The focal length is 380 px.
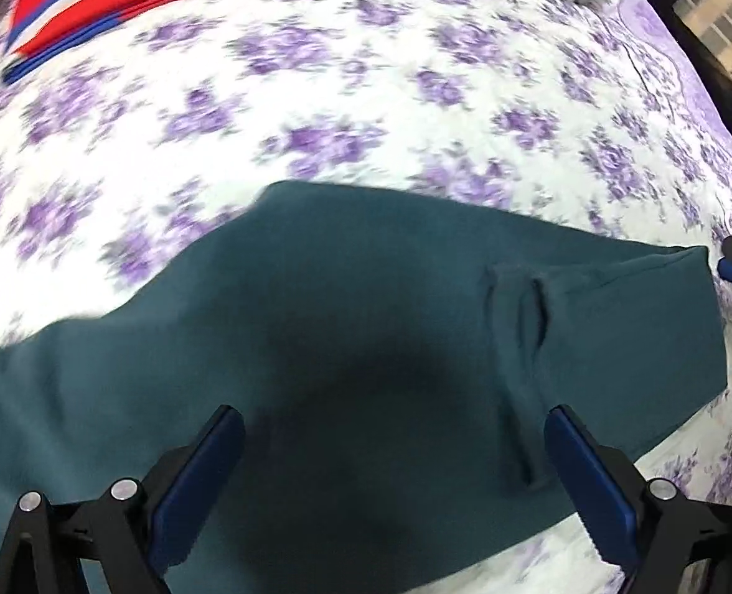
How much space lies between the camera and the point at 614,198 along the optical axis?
0.242m

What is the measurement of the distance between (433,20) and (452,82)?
0.089m

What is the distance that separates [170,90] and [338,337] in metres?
0.188

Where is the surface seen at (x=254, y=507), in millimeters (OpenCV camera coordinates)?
(-45, 81, 129)

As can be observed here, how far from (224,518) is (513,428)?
130mm

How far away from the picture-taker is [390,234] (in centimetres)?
16.6

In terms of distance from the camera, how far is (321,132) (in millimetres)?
197

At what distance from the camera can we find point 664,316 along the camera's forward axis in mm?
197

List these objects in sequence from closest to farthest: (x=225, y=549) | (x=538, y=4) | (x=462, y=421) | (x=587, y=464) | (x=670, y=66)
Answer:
(x=587, y=464)
(x=225, y=549)
(x=462, y=421)
(x=538, y=4)
(x=670, y=66)

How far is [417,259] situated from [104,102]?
0.731ft

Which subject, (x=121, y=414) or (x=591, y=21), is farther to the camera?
(x=591, y=21)

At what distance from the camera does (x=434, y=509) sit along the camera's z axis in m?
0.140

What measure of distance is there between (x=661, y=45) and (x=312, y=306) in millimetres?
698

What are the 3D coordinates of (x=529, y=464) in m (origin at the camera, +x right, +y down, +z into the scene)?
(0.074, 0.077, 0.153)

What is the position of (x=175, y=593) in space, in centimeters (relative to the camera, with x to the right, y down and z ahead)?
(-8.1, 12.0, 10.7)

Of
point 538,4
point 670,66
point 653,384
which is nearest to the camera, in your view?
point 653,384

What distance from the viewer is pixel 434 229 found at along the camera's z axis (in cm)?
17.3

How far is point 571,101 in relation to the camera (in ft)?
0.887

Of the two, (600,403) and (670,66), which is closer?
(600,403)

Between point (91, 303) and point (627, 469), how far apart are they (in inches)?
8.41

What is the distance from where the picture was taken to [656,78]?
14.55 inches

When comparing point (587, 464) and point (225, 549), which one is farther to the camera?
point (225, 549)

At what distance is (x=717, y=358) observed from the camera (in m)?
0.201
